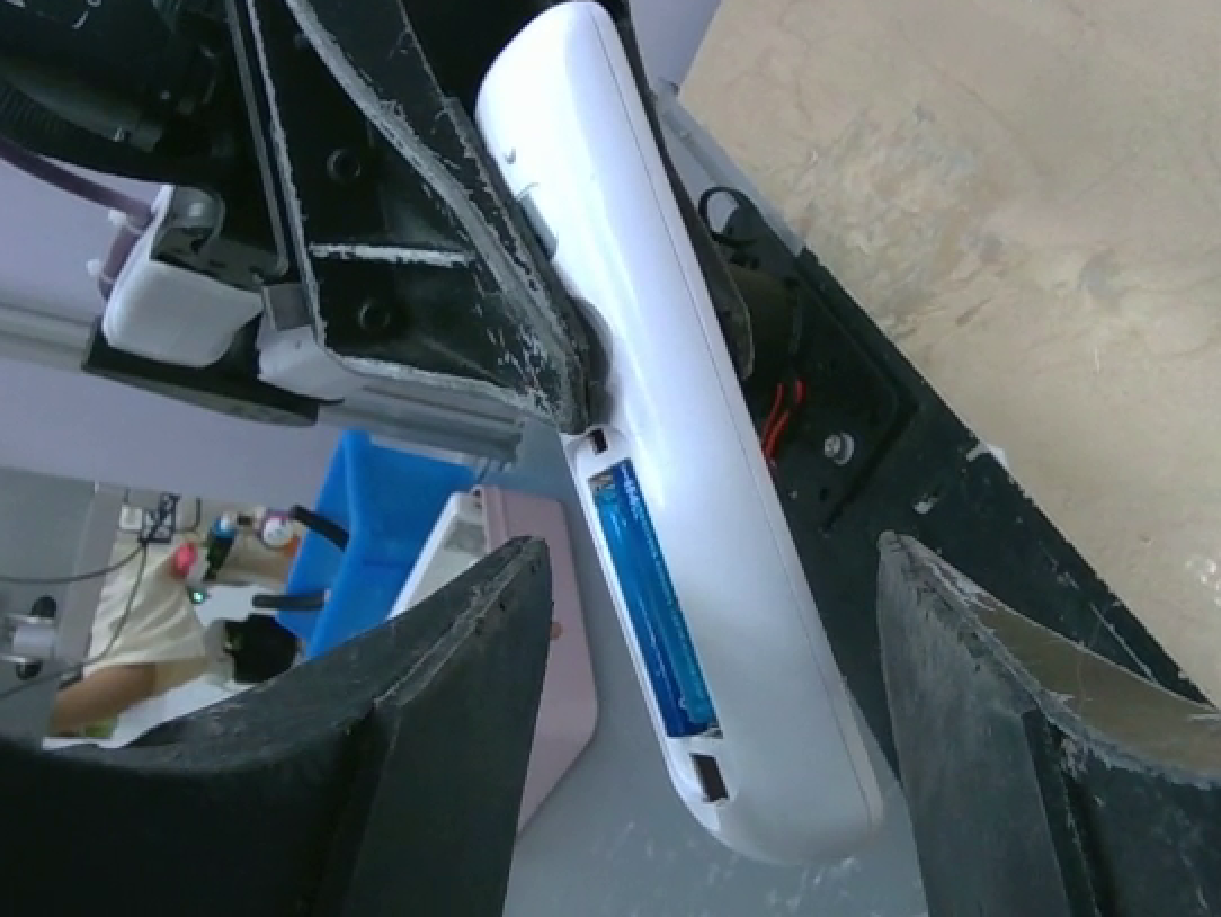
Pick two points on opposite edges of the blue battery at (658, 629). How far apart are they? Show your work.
Physical span ≈ 4.3 cm
Edge pixels: (605, 471), (693, 734)
Span in pixels = √((693 − 605)² + (734 − 471)²) = 277 px
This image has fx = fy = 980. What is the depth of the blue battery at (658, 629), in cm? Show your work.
Distance = focal length × physical span / span in pixels = 980 × 4.3 / 277 = 15.2 cm
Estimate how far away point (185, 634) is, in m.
1.444
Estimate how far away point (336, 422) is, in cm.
75.5
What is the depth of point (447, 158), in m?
0.159
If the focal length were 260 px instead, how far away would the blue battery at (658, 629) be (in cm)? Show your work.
Distance = focal length × physical span / span in pixels = 260 × 4.3 / 277 = 4.0 cm
